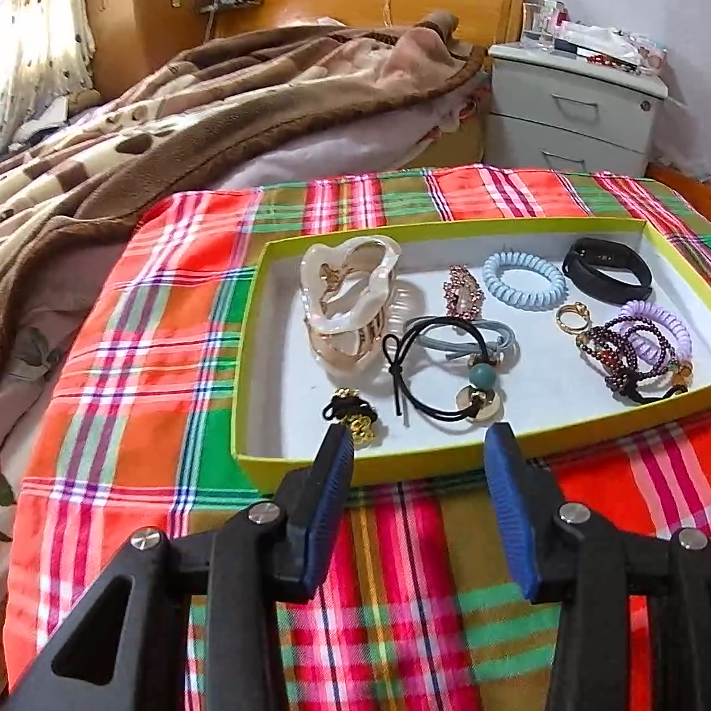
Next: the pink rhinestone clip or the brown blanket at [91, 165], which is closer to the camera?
the pink rhinestone clip

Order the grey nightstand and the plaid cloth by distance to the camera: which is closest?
the plaid cloth

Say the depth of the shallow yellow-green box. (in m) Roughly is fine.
~0.23 metres

